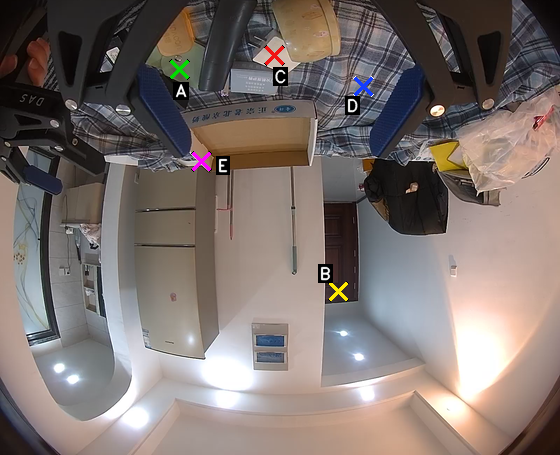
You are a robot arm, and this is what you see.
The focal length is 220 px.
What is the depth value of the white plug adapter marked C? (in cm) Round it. Around 19 cm.
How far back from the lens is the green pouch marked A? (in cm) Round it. It's roughly 21 cm from the lens.
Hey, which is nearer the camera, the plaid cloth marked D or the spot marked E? The nearer one is the plaid cloth marked D.
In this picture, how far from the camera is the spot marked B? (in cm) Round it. Depth: 428 cm.
